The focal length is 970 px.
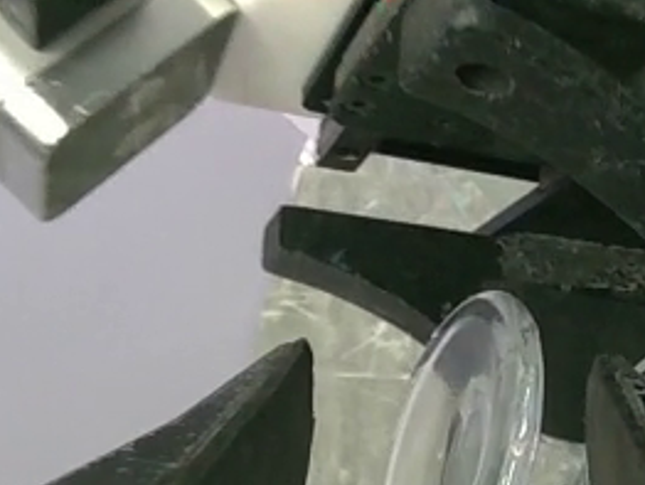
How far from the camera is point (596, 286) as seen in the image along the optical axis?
0.212m

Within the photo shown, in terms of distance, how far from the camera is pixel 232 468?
10.6cm

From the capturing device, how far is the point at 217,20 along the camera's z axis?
0.528 feet

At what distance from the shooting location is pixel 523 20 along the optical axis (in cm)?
11.3

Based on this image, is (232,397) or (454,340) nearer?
(232,397)

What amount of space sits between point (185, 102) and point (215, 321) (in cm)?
67.8

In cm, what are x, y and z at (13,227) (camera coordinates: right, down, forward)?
(-21.4, -1.0, 72.6)

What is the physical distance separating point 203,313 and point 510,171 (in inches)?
25.51

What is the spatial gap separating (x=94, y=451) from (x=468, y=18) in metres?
0.669

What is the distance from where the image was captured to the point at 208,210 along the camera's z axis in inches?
34.10

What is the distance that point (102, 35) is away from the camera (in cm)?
15.4

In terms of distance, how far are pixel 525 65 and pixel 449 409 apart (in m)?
0.071

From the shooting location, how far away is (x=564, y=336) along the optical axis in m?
0.204

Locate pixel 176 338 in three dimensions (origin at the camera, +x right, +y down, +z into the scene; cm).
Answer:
(-11.5, 7.8, 81.0)

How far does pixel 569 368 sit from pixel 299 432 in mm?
82

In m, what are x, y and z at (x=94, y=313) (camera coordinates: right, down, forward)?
(-0.167, 0.054, 0.759)

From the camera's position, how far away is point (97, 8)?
0.502 feet

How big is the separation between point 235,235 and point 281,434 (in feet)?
2.477

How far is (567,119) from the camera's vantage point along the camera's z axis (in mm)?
122
